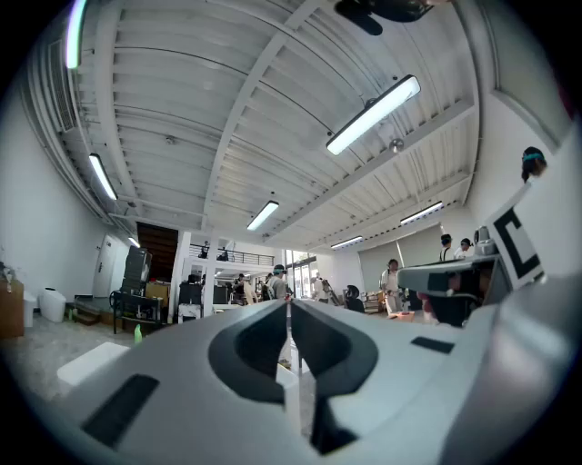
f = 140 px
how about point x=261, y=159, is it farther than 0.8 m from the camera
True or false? True
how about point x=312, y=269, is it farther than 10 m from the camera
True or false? False
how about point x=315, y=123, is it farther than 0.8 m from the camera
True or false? True
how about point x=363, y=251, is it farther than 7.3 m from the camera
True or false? False
